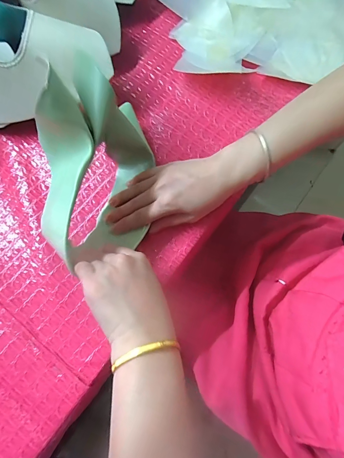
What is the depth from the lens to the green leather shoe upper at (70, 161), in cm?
26.7
